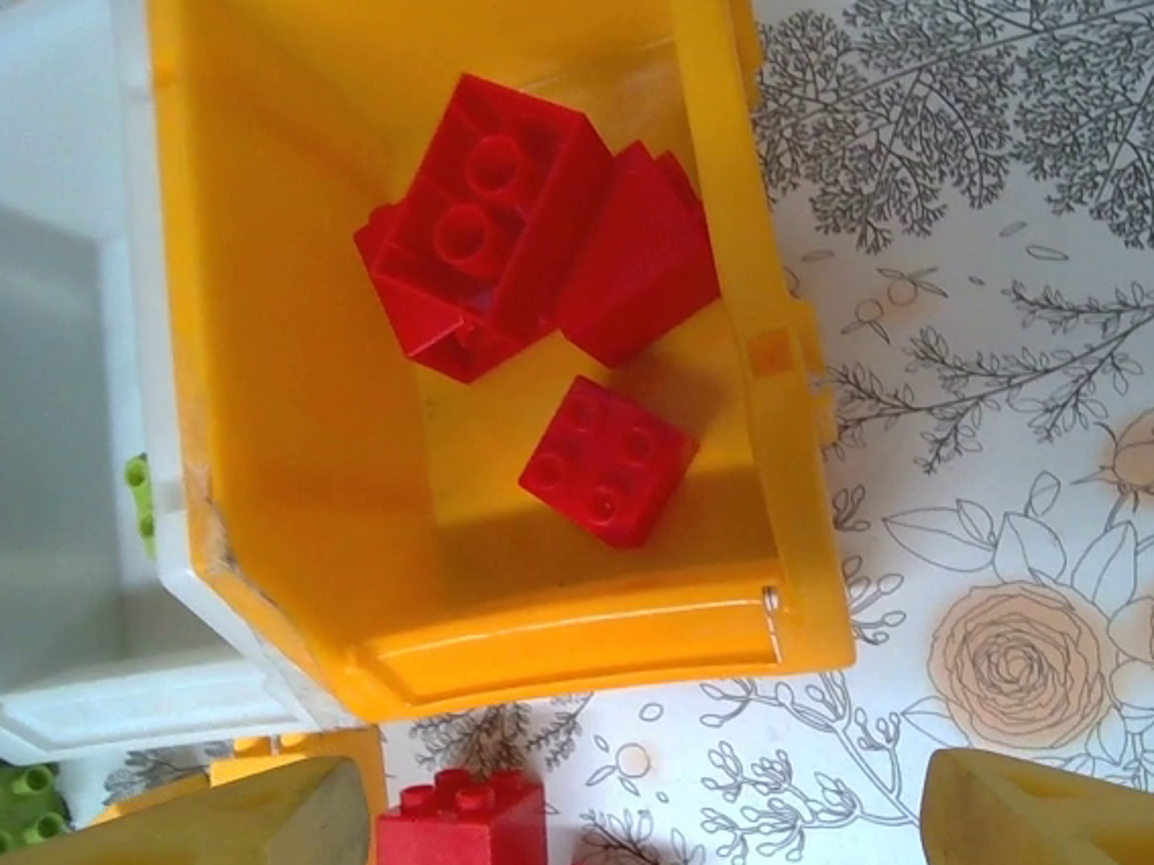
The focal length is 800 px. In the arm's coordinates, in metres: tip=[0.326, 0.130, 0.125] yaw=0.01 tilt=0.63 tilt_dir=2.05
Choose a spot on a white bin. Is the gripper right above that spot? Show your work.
White bin: pixel (47, 110)
Where the gripper would land: (781, 678)
Error right in the picture: about -0.175 m
Error up in the picture: about 0.150 m
Picture right, in the arm's axes = (cos(yaw), sin(yaw)) = (cos(0.01), sin(0.01)) = (1.000, 0.010)
Picture up, in the arm's axes = (-sin(yaw), cos(yaw)) = (-0.010, 1.000)
Move = error right * picture right + error up * picture up = -0.175 * (1.000, 0.010) + 0.150 * (-0.010, 1.000) = (-0.176, 0.148) m
Target = tip + move = (0.326, 0.130) + (-0.176, 0.148) = (0.150, 0.278) m
Length of the move = sqrt((-0.176)^2 + 0.148^2) = 0.230 m
Lined up (within 0.02 m)? 0.230 >= 0.02, so no
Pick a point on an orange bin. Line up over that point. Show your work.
Orange bin: pixel (365, 524)
Where the gripper would land: (781, 678)
Error right in the picture: about -0.095 m
Error up in the picture: about 0.040 m
Picture right, in the arm's axes = (cos(yaw), sin(yaw)) = (cos(0.01), sin(0.01)) = (1.000, 0.010)
Picture up, in the arm's axes = (-sin(yaw), cos(yaw)) = (-0.010, 1.000)
Move = error right * picture right + error up * picture up = -0.095 * (1.000, 0.010) + 0.040 * (-0.010, 1.000) = (-0.095, 0.039) m
Target = tip + move = (0.326, 0.130) + (-0.095, 0.039) = (0.231, 0.169) m
Length of the move = sqrt((-0.095)^2 + 0.039^2) = 0.103 m
Already lined up (within 0.02 m)? 0.103 >= 0.02, so no
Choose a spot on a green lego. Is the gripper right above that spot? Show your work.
Green lego: pixel (21, 809)
Where the gripper would land: (781, 678)
Error right in the picture: about -0.241 m
Error up in the picture: about -0.044 m
Picture right, in the arm's axes = (cos(yaw), sin(yaw)) = (cos(0.01), sin(0.01)) = (1.000, 0.010)
Picture up, in the arm's axes = (-sin(yaw), cos(yaw)) = (-0.010, 1.000)
Move = error right * picture right + error up * picture up = -0.241 * (1.000, 0.010) + (-0.044) * (-0.010, 1.000) = (-0.241, -0.046) m
Target = tip + move = (0.326, 0.130) + (-0.241, -0.046) = (0.085, 0.084) m
Length of the move = sqrt((-0.241)^2 + (-0.046)^2) = 0.245 m
Lined up (within 0.02 m)? 0.245 >= 0.02, so no
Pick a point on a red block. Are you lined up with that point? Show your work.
Red block: pixel (463, 843)
Where the gripper would land: (781, 678)
Error right in the picture: about -0.071 m
Error up in the picture: about -0.035 m
Picture right, in the arm's axes = (cos(yaw), sin(yaw)) = (cos(0.01), sin(0.01)) = (1.000, 0.010)
Picture up, in the arm's axes = (-sin(yaw), cos(yaw)) = (-0.010, 1.000)
Move = error right * picture right + error up * picture up = -0.071 * (1.000, 0.010) + (-0.035) * (-0.010, 1.000) = (-0.071, -0.036) m
Target = tip + move = (0.326, 0.130) + (-0.071, -0.036) = (0.255, 0.094) m
Length of the move = sqrt((-0.071)^2 + (-0.036)^2) = 0.080 m
Lined up (within 0.02 m)? 0.080 >= 0.02, so no
